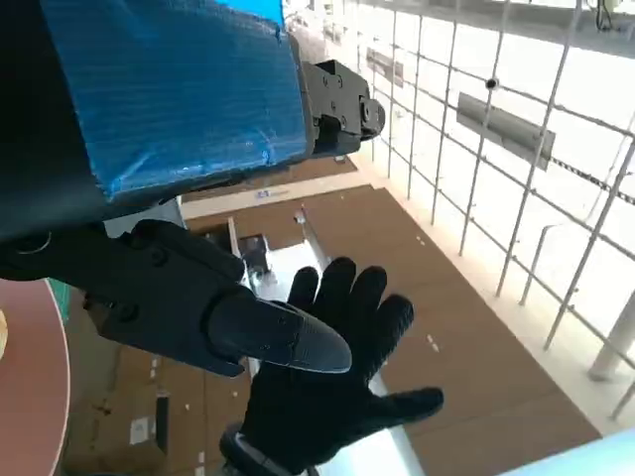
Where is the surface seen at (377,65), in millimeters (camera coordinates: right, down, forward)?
(762, -2170, 4813)

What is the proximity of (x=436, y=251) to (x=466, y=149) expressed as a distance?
1.02 metres

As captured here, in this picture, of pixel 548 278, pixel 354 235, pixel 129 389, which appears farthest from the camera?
pixel 354 235

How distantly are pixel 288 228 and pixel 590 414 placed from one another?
8.927 ft

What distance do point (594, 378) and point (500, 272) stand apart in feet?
3.44

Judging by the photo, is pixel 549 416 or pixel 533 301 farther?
pixel 533 301

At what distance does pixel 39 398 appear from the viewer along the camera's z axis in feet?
0.95

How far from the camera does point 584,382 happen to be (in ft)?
8.13

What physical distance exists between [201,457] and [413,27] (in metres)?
4.29

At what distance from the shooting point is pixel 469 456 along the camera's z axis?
204.1 cm

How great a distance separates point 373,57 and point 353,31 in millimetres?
602

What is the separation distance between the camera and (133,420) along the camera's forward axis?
1.99 meters

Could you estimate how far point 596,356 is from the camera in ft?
8.21

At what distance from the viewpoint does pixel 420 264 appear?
3.29 m

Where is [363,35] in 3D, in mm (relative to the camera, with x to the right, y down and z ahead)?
(609, -2634, 4959)

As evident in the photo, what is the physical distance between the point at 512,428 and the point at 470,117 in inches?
100.75

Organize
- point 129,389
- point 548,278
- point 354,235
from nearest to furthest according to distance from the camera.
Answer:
point 129,389 < point 548,278 < point 354,235

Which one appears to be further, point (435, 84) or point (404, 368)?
point (435, 84)

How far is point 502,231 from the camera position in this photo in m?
3.33

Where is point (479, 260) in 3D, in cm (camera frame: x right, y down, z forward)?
(145.8, 17.7, 345.8)

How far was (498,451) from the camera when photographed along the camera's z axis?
205.6cm

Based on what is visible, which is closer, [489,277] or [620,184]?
[620,184]

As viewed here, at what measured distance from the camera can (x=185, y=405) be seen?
2.22 meters
